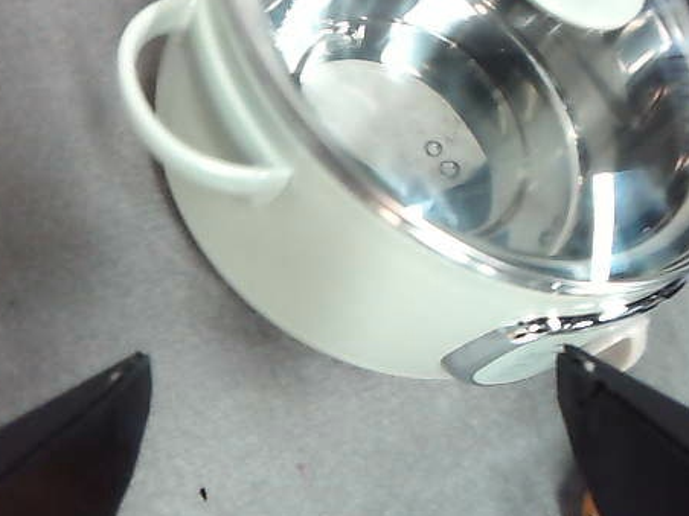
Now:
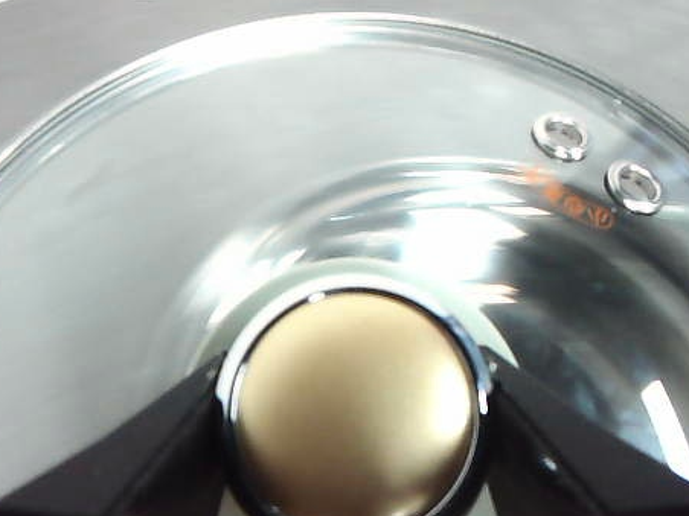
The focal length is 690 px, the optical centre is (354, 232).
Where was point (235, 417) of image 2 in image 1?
moved
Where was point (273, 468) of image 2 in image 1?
moved
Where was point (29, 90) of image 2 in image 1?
out of view
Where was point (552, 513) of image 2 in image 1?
on the gripper
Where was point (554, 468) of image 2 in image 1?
on the gripper
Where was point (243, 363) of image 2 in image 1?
moved
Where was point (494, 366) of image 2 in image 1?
on the gripper
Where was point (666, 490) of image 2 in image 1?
on the gripper
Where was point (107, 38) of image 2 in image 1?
out of view
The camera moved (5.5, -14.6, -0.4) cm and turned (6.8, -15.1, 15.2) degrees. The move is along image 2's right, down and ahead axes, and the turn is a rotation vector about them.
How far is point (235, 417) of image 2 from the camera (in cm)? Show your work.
Same point in image 1: it moved, so can't triangulate
Depth by eye ≈ 10.7 cm
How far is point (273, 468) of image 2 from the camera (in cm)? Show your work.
Same point in image 1: it moved, so can't triangulate
Depth by eye ≈ 10.2 cm
